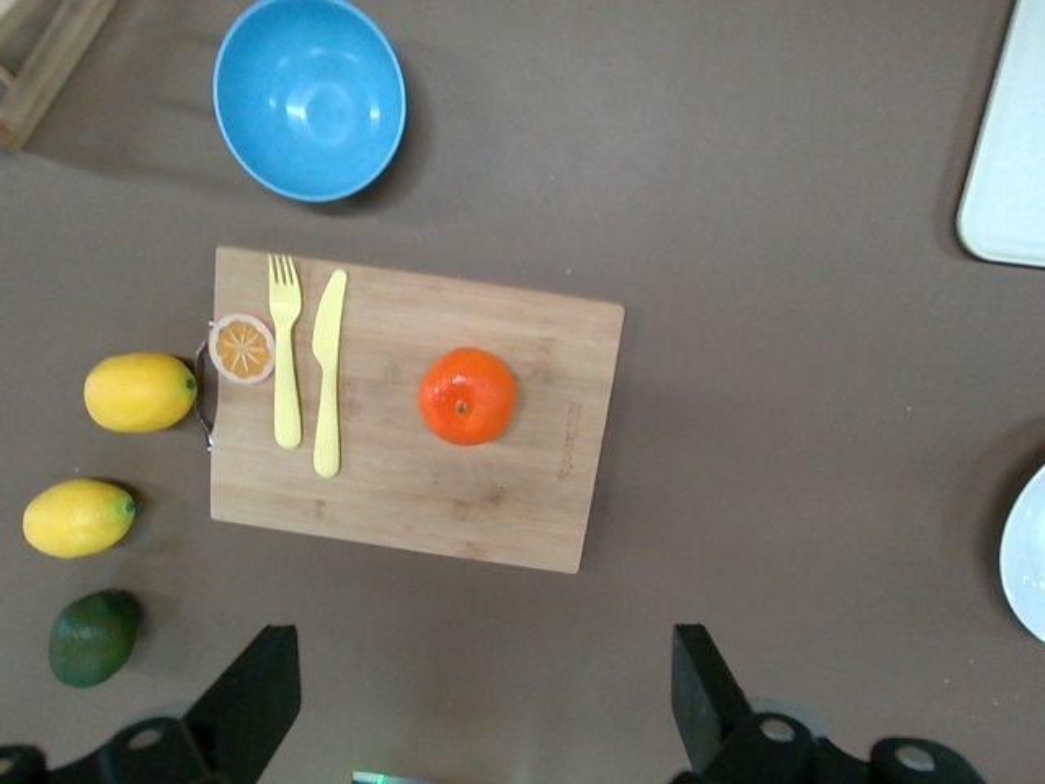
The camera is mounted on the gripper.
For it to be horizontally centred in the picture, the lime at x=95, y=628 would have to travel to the right.
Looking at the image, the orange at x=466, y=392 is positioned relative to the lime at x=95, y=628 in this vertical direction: up.
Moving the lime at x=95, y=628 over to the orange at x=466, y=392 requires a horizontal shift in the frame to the right.
